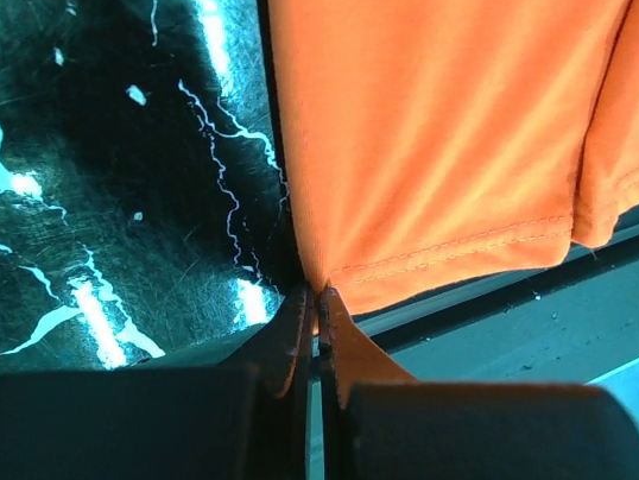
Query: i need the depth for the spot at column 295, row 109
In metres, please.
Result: Approximately 0.11 metres.
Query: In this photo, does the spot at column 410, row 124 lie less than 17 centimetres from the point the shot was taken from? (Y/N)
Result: Y
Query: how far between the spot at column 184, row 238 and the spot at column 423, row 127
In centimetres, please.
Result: approx 7 centimetres
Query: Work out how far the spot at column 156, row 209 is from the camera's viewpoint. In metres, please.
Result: Looks like 0.11 metres.
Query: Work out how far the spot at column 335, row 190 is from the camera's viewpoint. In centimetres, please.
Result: About 13 centimetres.
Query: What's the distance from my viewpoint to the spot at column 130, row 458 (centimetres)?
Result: The spot at column 130, row 458 sits about 3 centimetres away.
